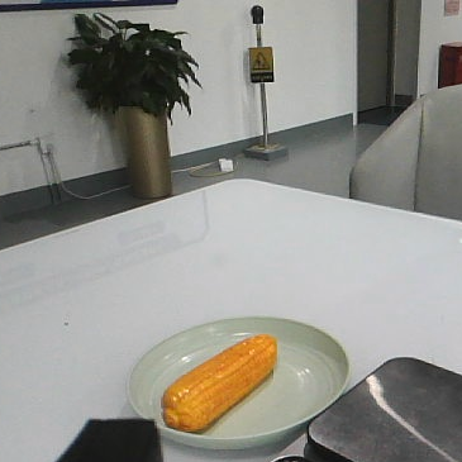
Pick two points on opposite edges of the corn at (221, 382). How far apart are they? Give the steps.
Physical size ≈ 4.4 cm
Edge pixels: (206, 361), (237, 402)
Size in pixels = sqrt((237 - 206)^2 + (402 - 361)^2) = 51 px
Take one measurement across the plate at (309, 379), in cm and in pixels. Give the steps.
Physical size ≈ 19.4 cm
Edge pixels: (130, 404), (347, 361)
Size in pixels = sqrt((347 - 130)^2 + (404 - 361)^2) = 221 px
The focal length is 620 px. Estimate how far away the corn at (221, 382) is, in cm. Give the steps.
Depth = focal length * physical size / size in pixels = 620 * 4.4 / 51 = 53.5 cm
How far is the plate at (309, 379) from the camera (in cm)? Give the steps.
Depth = focal length * physical size / size in pixels = 620 * 19.4 / 221 = 54.4 cm
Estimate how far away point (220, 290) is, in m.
0.780
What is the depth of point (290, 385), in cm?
56.8
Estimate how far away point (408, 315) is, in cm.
69.9
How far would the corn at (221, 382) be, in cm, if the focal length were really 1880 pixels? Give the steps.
Depth = focal length * physical size / size in pixels = 1880 * 4.4 / 51 = 162.2 cm
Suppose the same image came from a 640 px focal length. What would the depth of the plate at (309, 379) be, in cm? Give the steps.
Depth = focal length * physical size / size in pixels = 640 * 19.4 / 221 = 56.2 cm
